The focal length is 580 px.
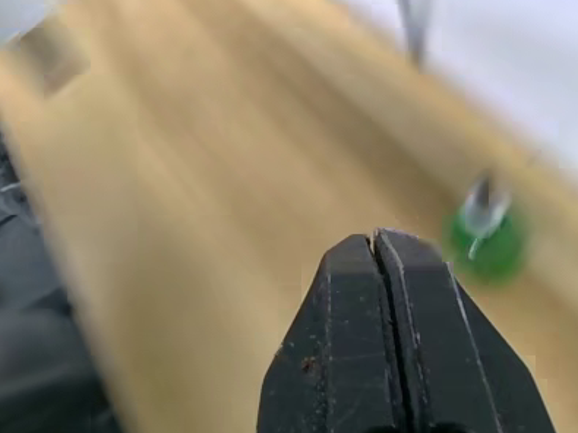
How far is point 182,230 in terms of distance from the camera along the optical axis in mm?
399

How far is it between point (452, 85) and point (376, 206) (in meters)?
0.115

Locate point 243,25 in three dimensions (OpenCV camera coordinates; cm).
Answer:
(-3.8, -16.5, 49.1)

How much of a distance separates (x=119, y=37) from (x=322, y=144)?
0.241m

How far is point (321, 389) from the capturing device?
6.3 centimetres

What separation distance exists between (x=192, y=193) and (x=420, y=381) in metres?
0.362

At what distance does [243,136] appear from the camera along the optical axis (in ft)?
1.404

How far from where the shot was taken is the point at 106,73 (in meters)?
0.501

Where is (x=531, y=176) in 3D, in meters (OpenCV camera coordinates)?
(0.154, -0.025, 0.353)

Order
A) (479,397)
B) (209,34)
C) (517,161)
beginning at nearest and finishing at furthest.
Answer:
1. (479,397)
2. (517,161)
3. (209,34)

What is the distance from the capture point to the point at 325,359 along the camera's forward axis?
66mm

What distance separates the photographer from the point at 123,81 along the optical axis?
49.1cm

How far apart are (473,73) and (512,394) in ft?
1.172

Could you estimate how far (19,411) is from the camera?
0.486m

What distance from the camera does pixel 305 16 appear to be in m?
0.479

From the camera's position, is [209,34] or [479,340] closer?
[479,340]

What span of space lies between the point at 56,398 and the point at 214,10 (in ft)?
1.209

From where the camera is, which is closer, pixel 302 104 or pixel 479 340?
pixel 479 340

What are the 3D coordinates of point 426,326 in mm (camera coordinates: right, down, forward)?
(17, 13, 69)

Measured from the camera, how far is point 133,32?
52.1cm

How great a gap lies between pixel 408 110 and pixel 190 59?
0.641 ft

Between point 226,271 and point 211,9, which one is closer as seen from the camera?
point 226,271

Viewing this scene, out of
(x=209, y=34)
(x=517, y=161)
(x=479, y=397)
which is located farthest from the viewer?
(x=209, y=34)
